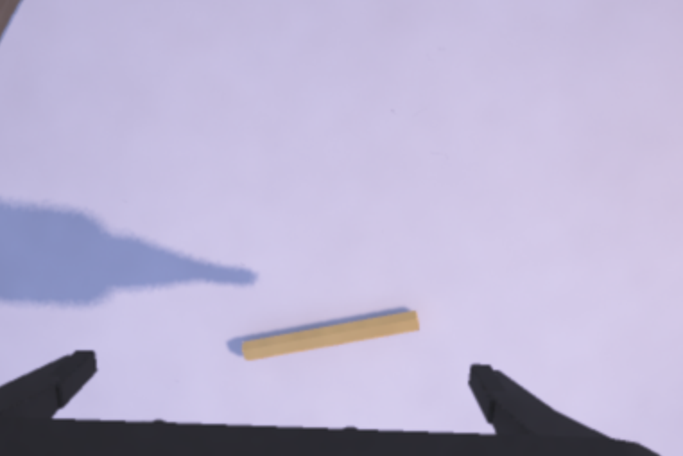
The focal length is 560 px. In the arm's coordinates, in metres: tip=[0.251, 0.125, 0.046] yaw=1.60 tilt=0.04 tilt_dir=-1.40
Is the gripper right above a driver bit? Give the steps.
Driver bit: pixel (330, 336)
Where the gripper would land: (305, 290)
Error right in the picture ≈ 0.012 m
Error up in the picture ≈ -0.016 m
Picture right, in the arm's axes = (cos(yaw), sin(yaw)) = (cos(1.60), sin(1.60)) = (-0.029, 1.000)
Picture up, in the arm's axes = (-sin(yaw), cos(yaw)) = (-1.000, -0.029)
Move = error right * picture right + error up * picture up = 0.012 * (-0.029, 1.000) + (-0.016) * (-1.000, -0.029) = (0.016, 0.012) m
New position = tip + move = (0.251, 0.125) + (0.016, 0.012) = (0.267, 0.137) m
Distance to move = sqrt(0.016^2 + 0.012^2) = 0.02000 m
Lined up (within 0.02 m)? 0.02000 >= 0.02, so no
